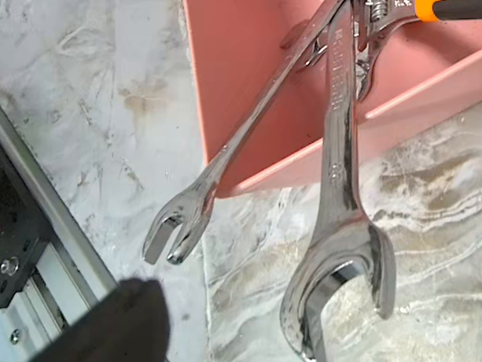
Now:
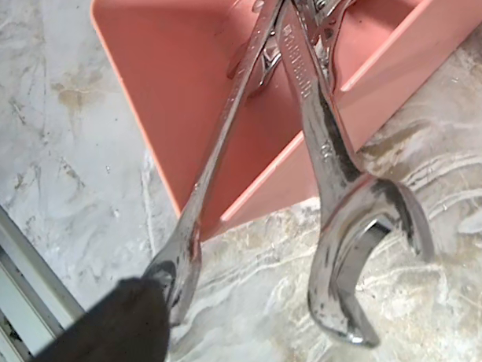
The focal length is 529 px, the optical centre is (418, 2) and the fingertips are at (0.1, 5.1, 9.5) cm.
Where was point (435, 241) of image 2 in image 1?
[480, 271]
